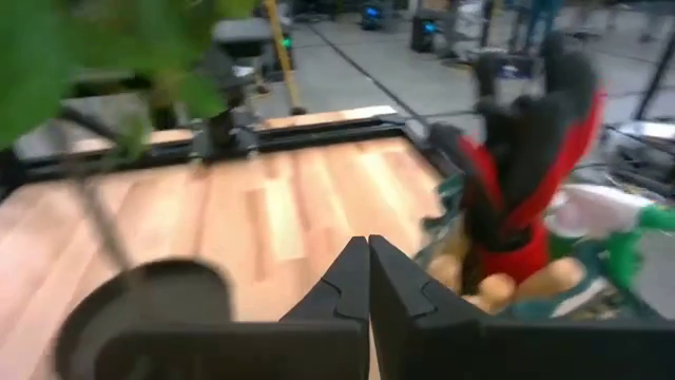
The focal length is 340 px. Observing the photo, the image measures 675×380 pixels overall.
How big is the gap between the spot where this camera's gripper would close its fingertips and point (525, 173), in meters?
0.149

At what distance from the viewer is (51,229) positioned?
49.4 cm

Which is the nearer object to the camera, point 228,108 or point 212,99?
point 212,99

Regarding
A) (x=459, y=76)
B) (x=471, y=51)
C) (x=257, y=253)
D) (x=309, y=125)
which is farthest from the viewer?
(x=471, y=51)

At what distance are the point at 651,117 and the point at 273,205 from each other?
3136mm

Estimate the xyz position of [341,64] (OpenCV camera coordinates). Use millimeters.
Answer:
(92, -1729, 4644)

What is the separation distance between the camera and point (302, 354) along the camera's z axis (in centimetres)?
3.5

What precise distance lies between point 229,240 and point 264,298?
0.389 ft

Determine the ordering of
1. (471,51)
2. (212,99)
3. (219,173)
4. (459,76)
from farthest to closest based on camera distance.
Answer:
1. (471,51)
2. (459,76)
3. (219,173)
4. (212,99)

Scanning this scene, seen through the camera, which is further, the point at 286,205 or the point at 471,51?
the point at 471,51

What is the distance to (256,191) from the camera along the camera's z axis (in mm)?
565

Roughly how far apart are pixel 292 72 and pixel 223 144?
13.288ft

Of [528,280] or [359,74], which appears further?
[359,74]

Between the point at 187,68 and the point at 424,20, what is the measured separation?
556.6 centimetres

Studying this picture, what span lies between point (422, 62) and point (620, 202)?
479.6 centimetres

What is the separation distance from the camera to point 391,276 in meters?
0.076

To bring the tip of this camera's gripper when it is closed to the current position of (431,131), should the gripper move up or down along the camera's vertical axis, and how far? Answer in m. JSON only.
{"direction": "up", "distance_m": 0.059}

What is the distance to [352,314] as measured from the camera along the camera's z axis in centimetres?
6.0

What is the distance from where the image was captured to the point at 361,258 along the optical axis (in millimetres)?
86

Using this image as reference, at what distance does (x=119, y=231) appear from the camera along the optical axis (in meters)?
0.488

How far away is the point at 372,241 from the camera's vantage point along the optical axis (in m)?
0.099

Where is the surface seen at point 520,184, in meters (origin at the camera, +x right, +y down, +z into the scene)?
(0.116, -0.005, 0.211)

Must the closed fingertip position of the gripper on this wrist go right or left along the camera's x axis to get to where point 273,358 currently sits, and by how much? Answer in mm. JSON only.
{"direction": "left", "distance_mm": 17}

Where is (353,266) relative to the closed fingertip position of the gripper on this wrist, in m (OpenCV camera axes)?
(-0.006, -0.001, -0.029)

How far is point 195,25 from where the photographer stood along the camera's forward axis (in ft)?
0.459

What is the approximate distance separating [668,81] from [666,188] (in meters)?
2.212

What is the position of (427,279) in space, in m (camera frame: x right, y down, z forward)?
(0.021, 0.019, 0.075)
